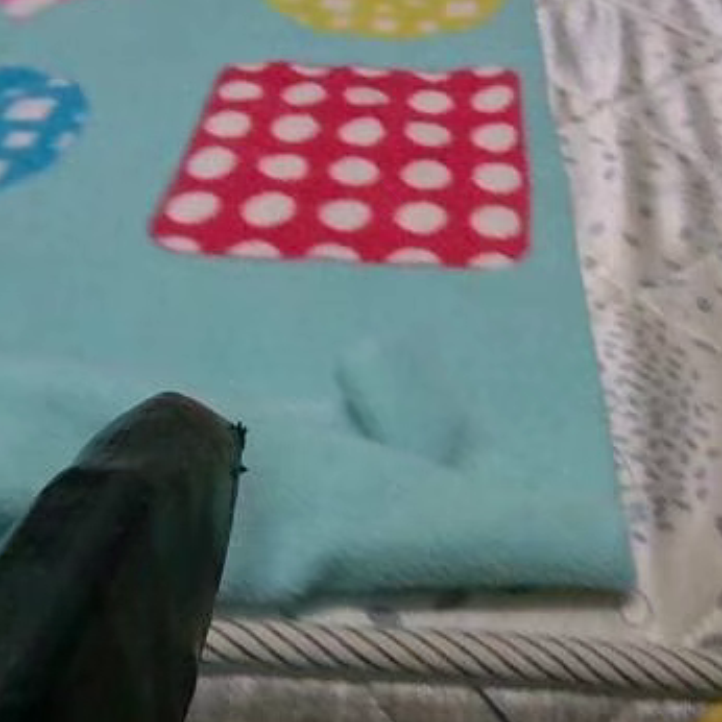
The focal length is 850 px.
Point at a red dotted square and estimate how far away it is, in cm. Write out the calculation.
Location: (309, 161)
Opposite edges: (179, 160), (526, 168)
Apparent size = sqrt((526 - 179)^2 + (168 - 160)^2) = 347 px
True size: about 13.5 cm
Depth = focal length * true size / apparent size = 850 * 13.5 / 347 = 33.1 cm
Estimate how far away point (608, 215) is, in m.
0.323
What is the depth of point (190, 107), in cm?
35.7
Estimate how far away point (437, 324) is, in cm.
27.0
